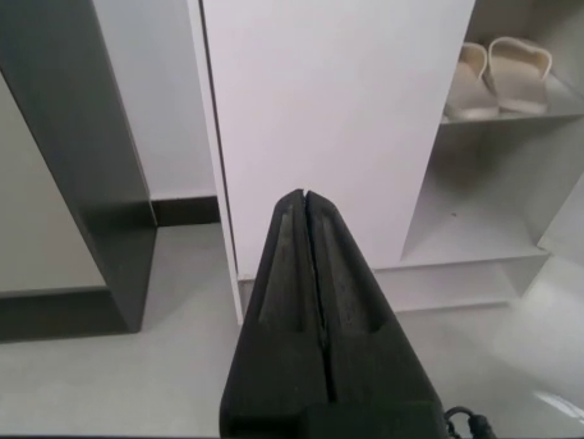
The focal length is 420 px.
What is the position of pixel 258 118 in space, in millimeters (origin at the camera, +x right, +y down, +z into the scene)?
(-36, -106, 443)

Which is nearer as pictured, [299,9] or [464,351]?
[299,9]

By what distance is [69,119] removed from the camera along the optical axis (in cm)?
50.0

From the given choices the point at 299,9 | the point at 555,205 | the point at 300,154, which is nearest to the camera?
the point at 299,9

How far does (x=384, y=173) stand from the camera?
1.720 ft

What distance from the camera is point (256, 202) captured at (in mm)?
529

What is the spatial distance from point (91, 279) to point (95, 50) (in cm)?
33.2

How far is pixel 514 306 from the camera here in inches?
30.72

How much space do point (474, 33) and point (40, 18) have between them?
608 mm

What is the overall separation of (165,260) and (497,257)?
1.958ft

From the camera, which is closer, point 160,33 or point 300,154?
point 300,154

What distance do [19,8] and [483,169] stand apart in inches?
29.40

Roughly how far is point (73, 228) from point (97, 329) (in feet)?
0.87

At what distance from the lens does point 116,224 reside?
648mm

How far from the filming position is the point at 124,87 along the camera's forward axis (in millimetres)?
697

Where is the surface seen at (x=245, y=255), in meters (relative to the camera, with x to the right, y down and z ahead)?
(-0.066, 0.051, 0.599)

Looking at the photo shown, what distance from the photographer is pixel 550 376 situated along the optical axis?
0.70 meters

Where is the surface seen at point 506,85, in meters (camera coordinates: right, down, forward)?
(0.286, -0.179, 0.580)

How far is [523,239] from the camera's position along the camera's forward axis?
0.69m

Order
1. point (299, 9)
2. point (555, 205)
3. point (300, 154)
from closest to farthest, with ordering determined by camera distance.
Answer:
point (299, 9), point (300, 154), point (555, 205)

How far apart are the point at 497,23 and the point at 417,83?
1.126 ft

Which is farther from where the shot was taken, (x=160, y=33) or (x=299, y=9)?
(x=160, y=33)

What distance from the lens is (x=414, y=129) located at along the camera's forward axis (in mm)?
484
